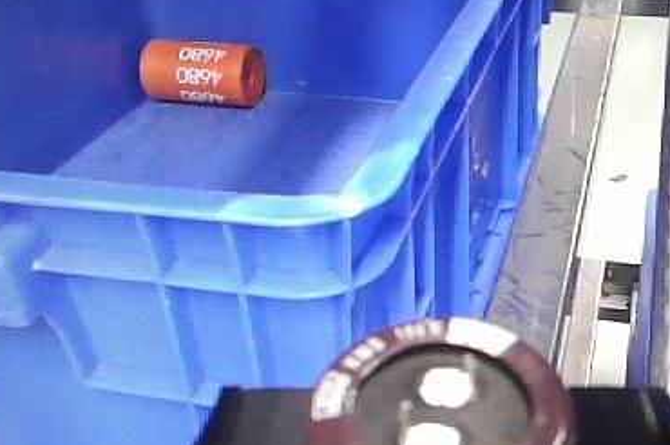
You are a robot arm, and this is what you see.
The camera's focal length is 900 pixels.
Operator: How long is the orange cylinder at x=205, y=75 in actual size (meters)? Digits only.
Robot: 0.093
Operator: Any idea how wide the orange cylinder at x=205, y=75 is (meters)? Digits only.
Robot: 0.046
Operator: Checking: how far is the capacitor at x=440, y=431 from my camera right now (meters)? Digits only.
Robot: 0.094
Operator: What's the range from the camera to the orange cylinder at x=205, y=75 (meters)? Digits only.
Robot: 0.671
